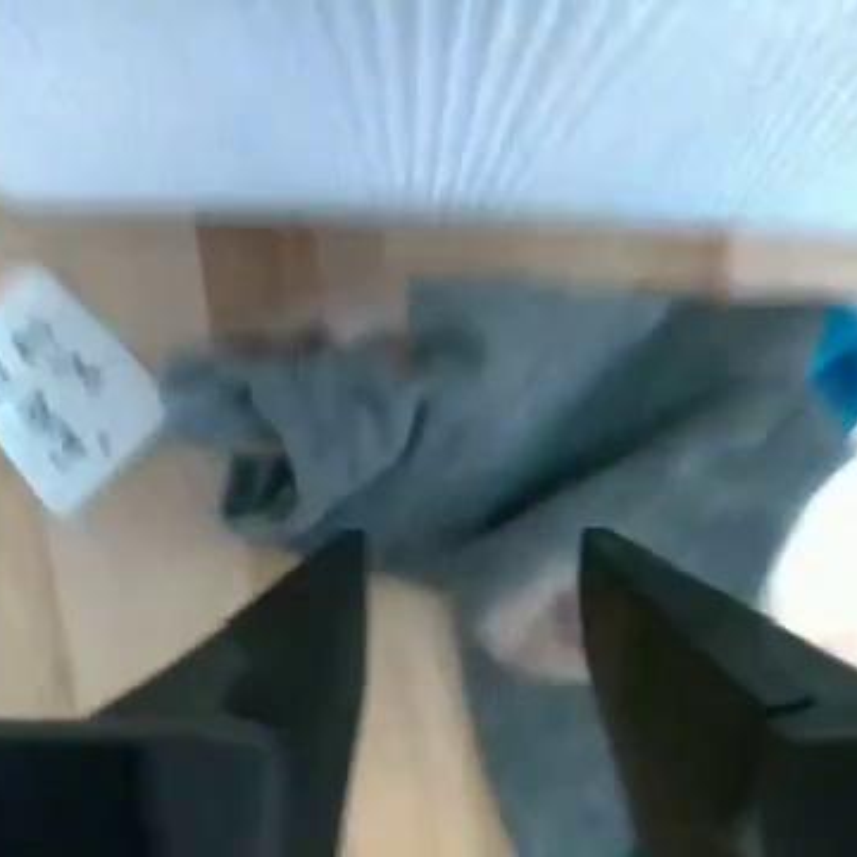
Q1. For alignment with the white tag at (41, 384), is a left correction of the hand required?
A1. Yes.

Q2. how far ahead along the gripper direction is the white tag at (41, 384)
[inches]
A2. About 2.7 inches, forward only.

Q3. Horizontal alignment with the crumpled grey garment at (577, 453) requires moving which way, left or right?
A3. That's right.

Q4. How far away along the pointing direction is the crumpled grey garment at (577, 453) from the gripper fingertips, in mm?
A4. Roughly 65 millimetres ahead of the tips.

